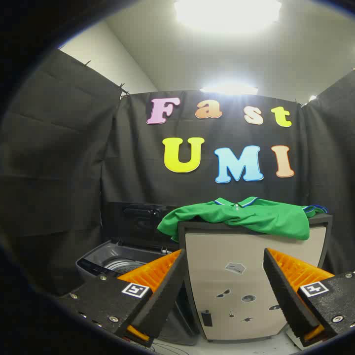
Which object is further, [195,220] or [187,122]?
[187,122]

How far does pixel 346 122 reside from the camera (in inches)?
20.74

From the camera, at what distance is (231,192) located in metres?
1.051

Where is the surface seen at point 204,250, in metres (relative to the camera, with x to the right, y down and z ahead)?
(0.048, 0.178, 0.312)

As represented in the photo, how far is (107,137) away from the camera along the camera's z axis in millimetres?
1179

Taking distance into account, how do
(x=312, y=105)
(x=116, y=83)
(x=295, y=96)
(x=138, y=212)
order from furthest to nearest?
(x=295, y=96)
(x=116, y=83)
(x=312, y=105)
(x=138, y=212)

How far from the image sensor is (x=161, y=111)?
49.89 inches

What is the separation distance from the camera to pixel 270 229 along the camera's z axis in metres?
0.266

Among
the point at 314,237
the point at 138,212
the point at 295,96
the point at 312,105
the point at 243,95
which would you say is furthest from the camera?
the point at 295,96

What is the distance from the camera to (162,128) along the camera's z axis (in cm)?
124.3

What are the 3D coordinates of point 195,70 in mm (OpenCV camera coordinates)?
(106, -2045, 2135)

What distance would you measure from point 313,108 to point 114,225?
5.446ft

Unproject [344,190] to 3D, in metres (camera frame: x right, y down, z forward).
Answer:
(0.957, 0.076, 0.560)

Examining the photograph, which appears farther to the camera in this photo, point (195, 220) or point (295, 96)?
point (295, 96)

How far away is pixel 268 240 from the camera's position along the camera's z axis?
27.4 centimetres

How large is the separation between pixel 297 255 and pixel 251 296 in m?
0.183

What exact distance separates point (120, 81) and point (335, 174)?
2.372 meters

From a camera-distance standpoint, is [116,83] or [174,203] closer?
[174,203]

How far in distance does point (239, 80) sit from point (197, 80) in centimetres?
73.1

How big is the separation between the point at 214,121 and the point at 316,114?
85.3 cm

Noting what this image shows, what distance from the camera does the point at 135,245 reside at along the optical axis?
0.629 metres

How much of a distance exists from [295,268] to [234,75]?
9.605ft

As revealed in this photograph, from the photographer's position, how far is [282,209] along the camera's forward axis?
321mm
